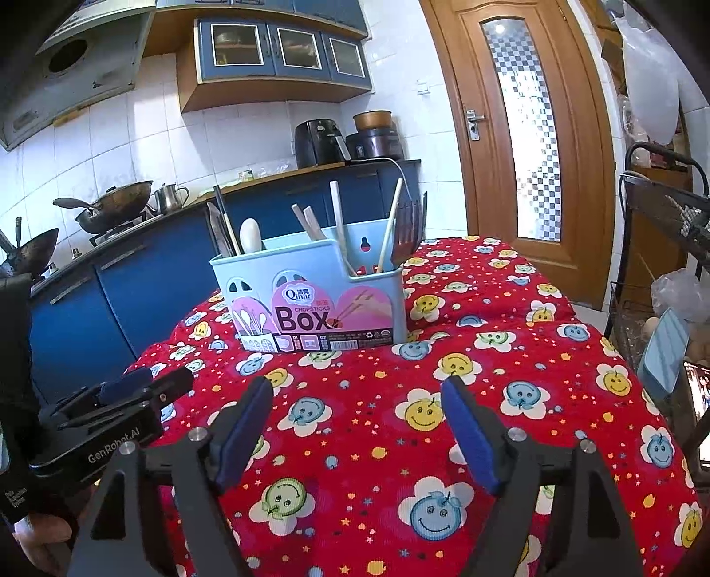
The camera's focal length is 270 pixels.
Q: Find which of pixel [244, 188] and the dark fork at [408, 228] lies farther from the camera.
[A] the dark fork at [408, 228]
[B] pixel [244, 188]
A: B
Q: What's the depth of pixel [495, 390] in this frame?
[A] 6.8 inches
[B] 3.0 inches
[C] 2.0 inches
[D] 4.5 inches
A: A
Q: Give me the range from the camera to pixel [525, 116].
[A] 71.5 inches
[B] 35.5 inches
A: B
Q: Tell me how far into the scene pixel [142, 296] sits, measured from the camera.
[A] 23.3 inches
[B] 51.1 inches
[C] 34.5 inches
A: A
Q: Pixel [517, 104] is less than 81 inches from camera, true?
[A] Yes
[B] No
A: A
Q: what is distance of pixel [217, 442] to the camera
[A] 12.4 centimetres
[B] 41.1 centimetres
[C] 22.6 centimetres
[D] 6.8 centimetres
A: D
